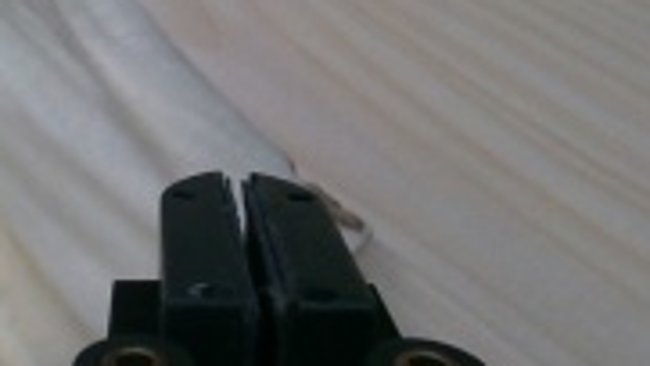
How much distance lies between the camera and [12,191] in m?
0.15

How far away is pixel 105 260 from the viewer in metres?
0.14

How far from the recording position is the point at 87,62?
171 mm

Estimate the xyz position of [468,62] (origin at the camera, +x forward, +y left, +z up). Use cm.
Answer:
(19.9, -3.3, 2.9)

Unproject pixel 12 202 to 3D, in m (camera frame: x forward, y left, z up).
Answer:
(0.150, 0.063, -0.004)

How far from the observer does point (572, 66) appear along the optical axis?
0.20 meters

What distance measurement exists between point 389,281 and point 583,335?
3.8cm

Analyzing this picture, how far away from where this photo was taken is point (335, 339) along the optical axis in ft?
0.25

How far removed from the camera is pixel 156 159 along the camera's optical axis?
157 mm

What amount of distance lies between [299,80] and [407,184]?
36mm

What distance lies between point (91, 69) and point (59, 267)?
50mm

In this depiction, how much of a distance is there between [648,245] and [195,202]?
0.12 m

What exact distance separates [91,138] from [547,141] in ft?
0.34

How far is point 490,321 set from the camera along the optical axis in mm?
164

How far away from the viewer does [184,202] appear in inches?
3.75

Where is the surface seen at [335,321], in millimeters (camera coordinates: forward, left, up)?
(75, -1, -13)

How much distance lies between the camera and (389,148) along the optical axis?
182 mm

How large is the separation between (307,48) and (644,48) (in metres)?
0.08
